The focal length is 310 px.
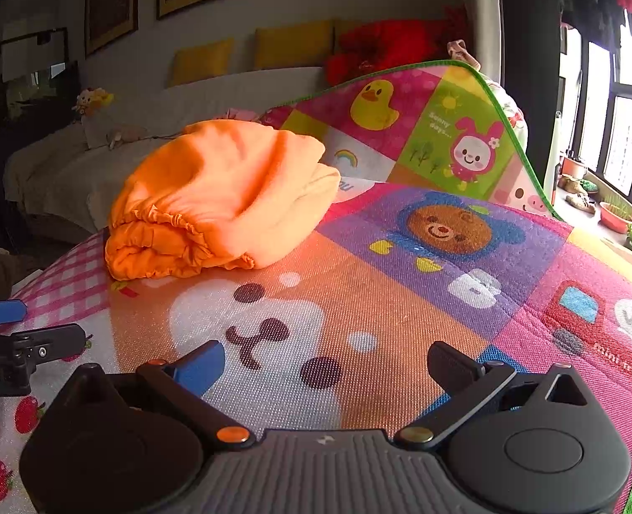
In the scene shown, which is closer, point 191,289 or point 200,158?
point 191,289

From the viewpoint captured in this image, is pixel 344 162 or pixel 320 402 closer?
pixel 320 402

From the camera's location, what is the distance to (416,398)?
0.142 meters

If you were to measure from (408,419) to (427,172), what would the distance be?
20.41 inches

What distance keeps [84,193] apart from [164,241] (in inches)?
46.88

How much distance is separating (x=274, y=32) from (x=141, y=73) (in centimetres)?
102.1

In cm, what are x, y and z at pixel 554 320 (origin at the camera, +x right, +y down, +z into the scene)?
(17.4, 4.5, 17.5)

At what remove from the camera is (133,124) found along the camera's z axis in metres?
1.429

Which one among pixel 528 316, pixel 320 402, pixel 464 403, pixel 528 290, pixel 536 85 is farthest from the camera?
pixel 536 85

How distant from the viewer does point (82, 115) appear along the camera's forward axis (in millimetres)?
1630

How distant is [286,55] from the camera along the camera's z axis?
1215 millimetres

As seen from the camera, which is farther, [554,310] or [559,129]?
[559,129]

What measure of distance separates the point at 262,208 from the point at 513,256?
8.68 inches

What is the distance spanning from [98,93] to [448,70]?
7.645 feet

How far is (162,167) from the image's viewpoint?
0.259m

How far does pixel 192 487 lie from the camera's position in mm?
38

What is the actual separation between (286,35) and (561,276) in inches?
58.45

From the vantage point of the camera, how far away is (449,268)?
9.20 inches

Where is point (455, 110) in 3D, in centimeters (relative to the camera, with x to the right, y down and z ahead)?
(25.7, -27.6, 49.3)

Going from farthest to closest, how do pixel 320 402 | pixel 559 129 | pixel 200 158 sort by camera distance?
1. pixel 559 129
2. pixel 200 158
3. pixel 320 402

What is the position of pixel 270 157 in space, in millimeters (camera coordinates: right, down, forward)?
(-43, -94, 282)

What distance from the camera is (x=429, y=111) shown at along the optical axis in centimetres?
51.6

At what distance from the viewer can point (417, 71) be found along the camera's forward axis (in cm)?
51.7
